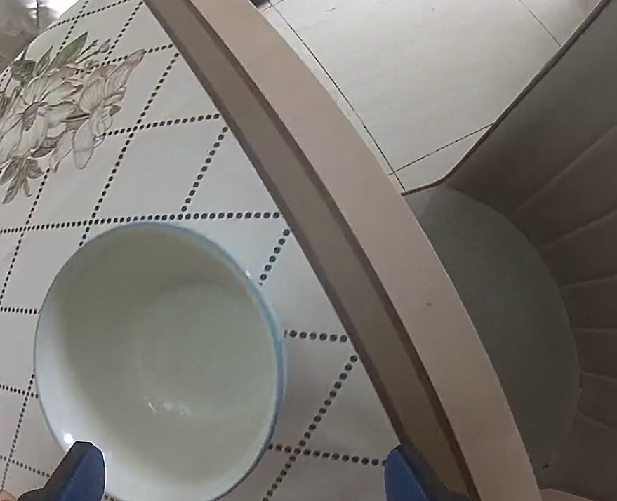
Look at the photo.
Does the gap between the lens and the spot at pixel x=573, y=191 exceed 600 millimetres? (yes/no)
no
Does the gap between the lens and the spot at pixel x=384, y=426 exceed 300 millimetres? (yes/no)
no
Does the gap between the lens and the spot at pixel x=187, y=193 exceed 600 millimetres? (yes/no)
no
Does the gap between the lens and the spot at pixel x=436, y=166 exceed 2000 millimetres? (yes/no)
no
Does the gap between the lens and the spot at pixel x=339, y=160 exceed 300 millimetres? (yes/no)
no
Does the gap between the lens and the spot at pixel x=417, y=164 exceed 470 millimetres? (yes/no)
yes
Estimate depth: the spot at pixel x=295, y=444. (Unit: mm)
Estimated at 197 millimetres.
